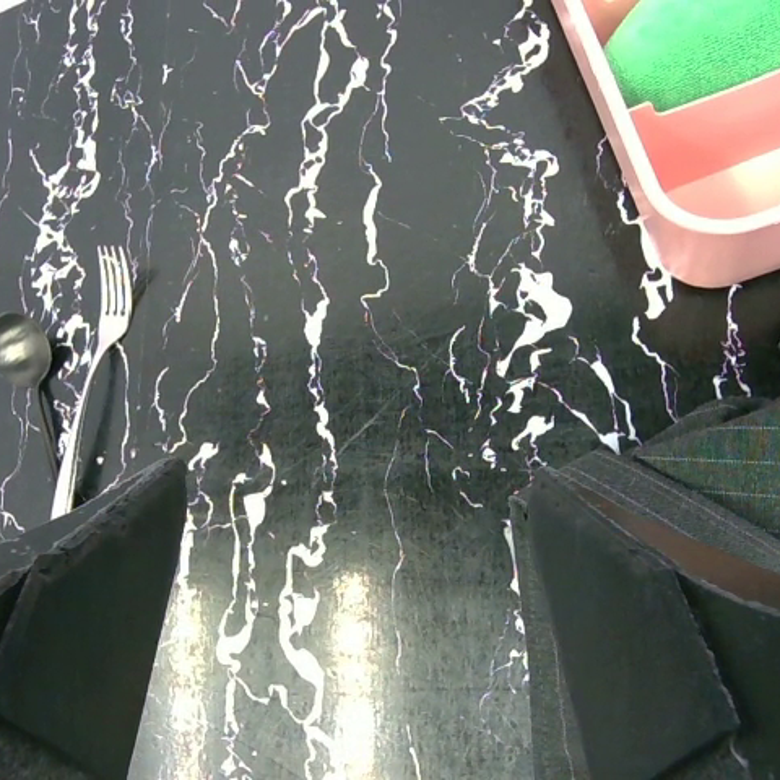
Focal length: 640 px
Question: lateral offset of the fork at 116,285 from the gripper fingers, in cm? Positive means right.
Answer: -16.1

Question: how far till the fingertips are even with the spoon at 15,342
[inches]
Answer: 8.9

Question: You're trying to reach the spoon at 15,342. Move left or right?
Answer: left

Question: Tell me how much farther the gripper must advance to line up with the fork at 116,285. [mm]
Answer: 257

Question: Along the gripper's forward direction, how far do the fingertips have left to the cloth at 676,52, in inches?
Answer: 6.4

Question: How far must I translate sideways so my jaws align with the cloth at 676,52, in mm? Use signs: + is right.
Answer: +120

